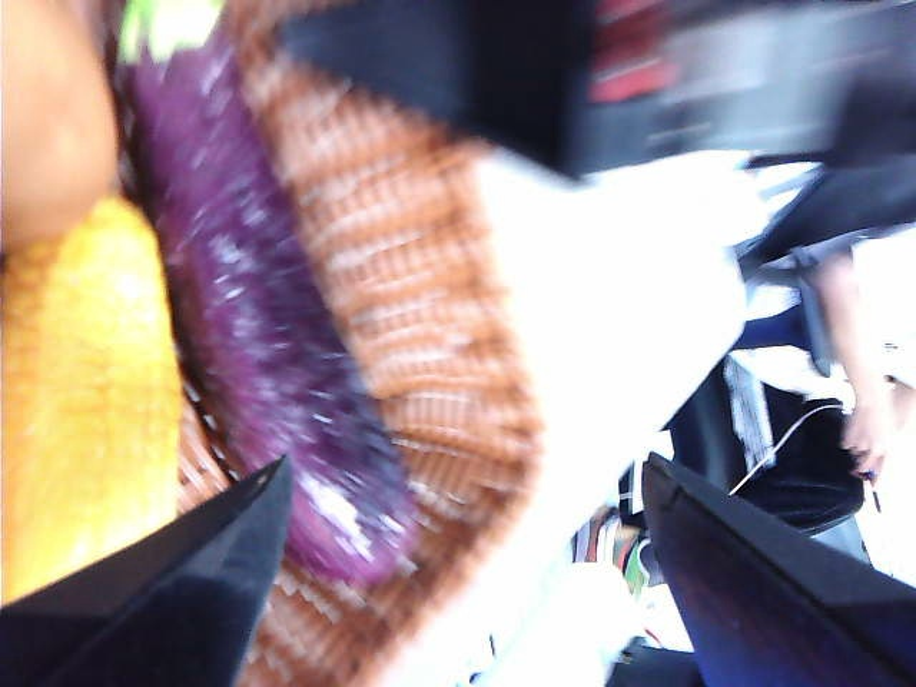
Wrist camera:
Input: In 3D, how far are the fingertips from the yellow vegetable at pixel <72, 415>?
Output: 111 mm
